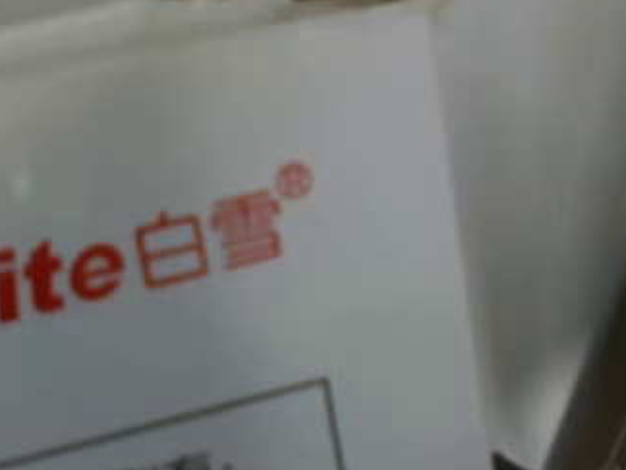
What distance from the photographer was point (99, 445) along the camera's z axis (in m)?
0.08

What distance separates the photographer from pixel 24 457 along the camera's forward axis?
8.1 cm

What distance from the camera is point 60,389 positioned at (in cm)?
8.2

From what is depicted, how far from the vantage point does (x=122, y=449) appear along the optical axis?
0.08 m
